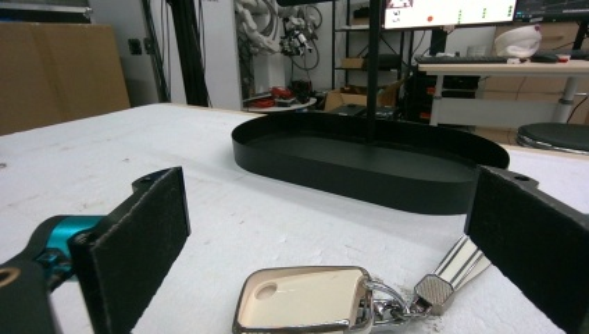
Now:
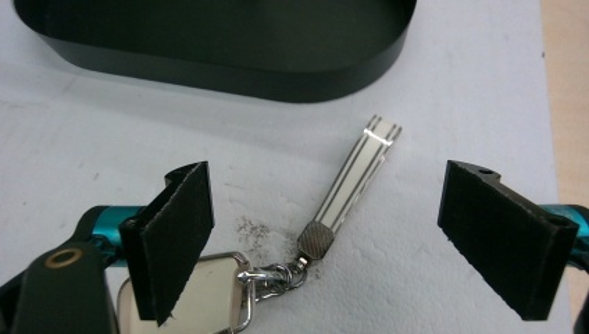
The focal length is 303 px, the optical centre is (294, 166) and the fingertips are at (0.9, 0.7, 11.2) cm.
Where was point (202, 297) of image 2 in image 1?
[324, 292]
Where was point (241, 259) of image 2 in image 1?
[363, 271]
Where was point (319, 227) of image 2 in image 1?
[437, 279]
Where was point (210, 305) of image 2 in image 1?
[333, 299]
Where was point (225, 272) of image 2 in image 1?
[349, 278]
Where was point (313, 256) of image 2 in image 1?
[432, 301]
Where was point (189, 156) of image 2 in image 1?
[317, 224]
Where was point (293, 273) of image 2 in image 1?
[411, 311]
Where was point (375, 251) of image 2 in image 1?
[502, 324]
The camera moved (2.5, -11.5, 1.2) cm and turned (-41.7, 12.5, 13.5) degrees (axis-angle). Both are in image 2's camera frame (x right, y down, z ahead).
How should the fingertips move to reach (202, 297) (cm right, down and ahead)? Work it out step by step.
Match in image 1: (324, 292)
Lens distortion: small
Corrected for the turn = (324, 292) rotated by (41.7, -12.5, -13.5) degrees = (256, 60)
Shift in y = 60 - 297 = -237 px
Pixels from centre = 60 - 166 = -106 px
Depth = (focal length · move down - pixels from centre · move ahead) / shift = (303 · (-11.5) - (-106) · 1.2) / (-237) = (-3484.5 - (-127.2)) / (-237) = -3357.3 / (-237) = 14.2 cm
Right of the camera = (x - centre x) · depth / focal length = (202 - 294) · 14.2 / 303 = -4.3 cm
Down from the camera = (y - centre y) · depth / focal length = (297 - 166) · 14.2 / 303 = 6.1 cm
From the fingertips = (right, down, depth) - fingertips = (-4.3, 6.1, 14.2) - (0.9, 0.7, 11.2) = (-5.2, 5.4, 3.0) cm
Between the fingers? no
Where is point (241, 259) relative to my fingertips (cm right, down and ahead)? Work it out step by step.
Match in image 1: (363, 271)
Lens distortion: small
Corrected for the turn = (363, 271) rotated by (41.7, -12.5, -13.5) degrees = (290, 30)
Shift in y = 30 - 259 = -229 px
Pixels from centre = 30 - 166 = -136 px
Depth = (focal length · move down - pixels from centre · move ahead) / shift = (303 · (-11.5) - (-136) · 1.2) / (-229) = (-3484.5 - (-163.2)) / (-229) = -3321.3 / (-229) = 14.5 cm
Right of the camera = (x - centre x) · depth / focal length = (241 - 294) · 14.5 / 303 = -2.5 cm
Down from the camera = (y - centre y) · depth / focal length = (259 - 166) · 14.5 / 303 = 4.5 cm
From the fingertips = (right, down, depth) - fingertips = (-2.5, 4.5, 14.5) - (0.9, 0.7, 11.2) = (-3.4, 3.8, 3.3) cm
Between the fingers? no
